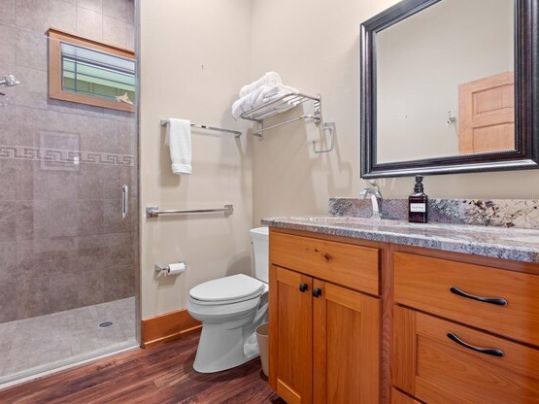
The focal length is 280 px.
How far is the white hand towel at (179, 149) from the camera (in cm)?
188.6
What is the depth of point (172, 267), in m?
1.883
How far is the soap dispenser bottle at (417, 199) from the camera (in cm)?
117.3
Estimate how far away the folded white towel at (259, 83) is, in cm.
185.0
